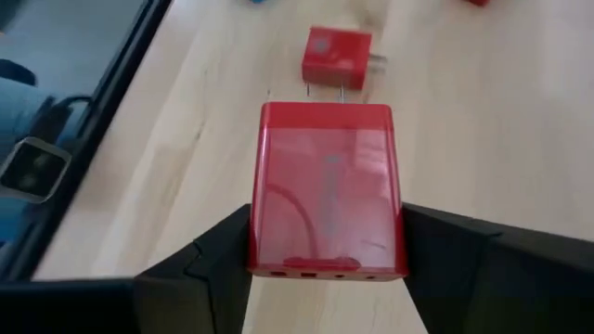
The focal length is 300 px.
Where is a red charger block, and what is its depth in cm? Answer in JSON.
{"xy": [327, 236], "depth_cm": 8.5}
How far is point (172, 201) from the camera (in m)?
0.26
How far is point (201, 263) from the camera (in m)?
0.06
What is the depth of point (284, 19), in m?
0.31
